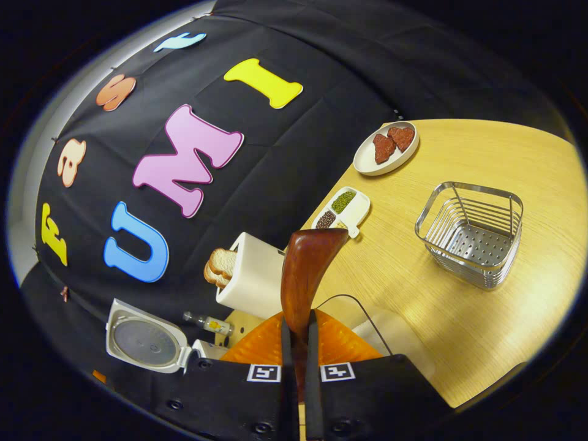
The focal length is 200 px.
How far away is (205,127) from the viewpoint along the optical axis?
1.759 feet

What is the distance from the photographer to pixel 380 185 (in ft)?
1.310

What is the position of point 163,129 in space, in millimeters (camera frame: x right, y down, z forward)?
(-452, -359, 495)

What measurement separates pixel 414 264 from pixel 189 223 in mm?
670

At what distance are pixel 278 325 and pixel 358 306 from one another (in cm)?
21.5

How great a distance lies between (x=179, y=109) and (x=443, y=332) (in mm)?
883

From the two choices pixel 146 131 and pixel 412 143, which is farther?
pixel 146 131

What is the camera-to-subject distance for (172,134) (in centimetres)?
51.2

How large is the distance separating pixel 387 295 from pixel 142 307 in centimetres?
93.2

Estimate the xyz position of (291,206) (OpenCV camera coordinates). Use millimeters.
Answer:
(-8, -55, 689)

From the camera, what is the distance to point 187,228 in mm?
629

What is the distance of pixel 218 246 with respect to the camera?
2.212 feet

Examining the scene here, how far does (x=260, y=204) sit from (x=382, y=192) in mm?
411

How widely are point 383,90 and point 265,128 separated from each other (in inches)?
21.72

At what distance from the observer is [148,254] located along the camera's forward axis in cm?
60.8

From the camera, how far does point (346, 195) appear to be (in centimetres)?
46.6

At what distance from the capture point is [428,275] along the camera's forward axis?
208 millimetres

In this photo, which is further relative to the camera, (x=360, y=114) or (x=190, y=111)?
(x=360, y=114)

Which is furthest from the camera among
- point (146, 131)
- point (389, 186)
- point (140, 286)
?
point (140, 286)

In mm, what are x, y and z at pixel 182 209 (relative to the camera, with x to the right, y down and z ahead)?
(-388, -44, 606)

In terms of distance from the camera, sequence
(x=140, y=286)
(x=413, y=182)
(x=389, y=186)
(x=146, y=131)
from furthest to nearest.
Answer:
(x=140, y=286), (x=146, y=131), (x=389, y=186), (x=413, y=182)

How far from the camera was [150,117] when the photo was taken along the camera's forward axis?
46.1 centimetres
